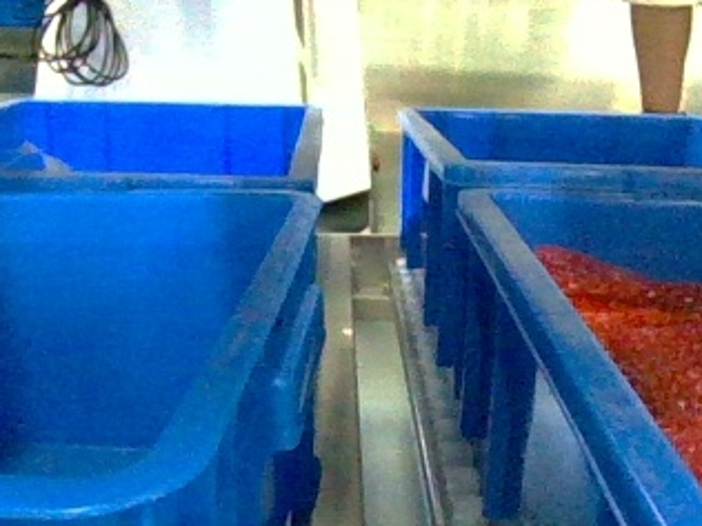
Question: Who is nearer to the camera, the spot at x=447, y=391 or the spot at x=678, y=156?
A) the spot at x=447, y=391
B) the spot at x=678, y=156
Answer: A)

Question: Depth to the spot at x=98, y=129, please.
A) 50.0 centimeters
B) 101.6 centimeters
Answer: B)

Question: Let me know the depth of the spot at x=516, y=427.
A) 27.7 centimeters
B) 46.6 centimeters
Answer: B)

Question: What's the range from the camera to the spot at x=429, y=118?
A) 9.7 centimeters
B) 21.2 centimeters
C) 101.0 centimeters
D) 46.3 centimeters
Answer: C)

